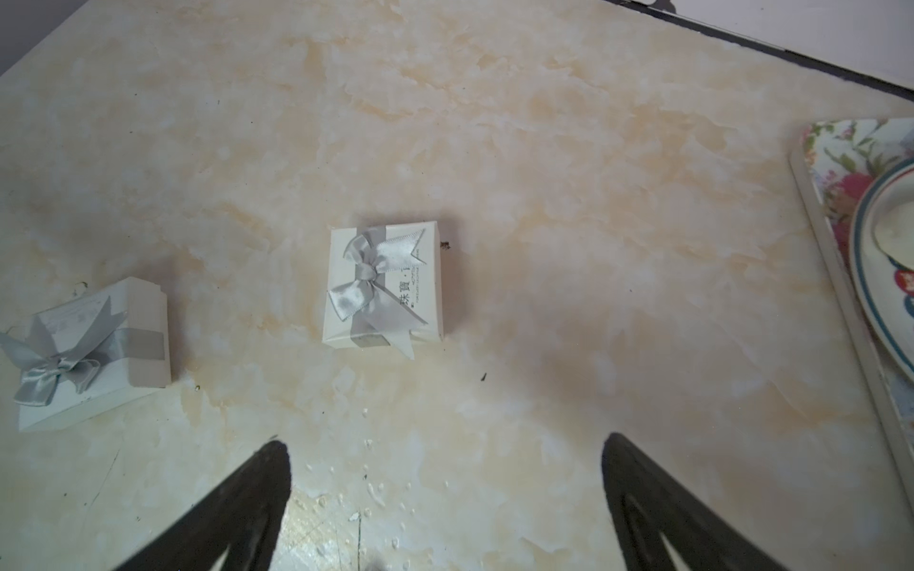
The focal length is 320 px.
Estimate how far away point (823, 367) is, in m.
0.207
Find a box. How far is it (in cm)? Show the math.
Location: (414, 284)
Edge pixels: (378, 226), (383, 345)
Span in the image = √((383 - 378)² + (345 - 226)²) = 119 px
Real span ≈ 7.6 cm
Distance from the camera = focal length · real span / span in the image = 320 · 7.6 / 119 = 20.4 cm
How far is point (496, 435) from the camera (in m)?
0.211
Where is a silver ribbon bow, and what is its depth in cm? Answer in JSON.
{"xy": [363, 296], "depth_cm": 21.1}
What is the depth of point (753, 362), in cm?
21.1
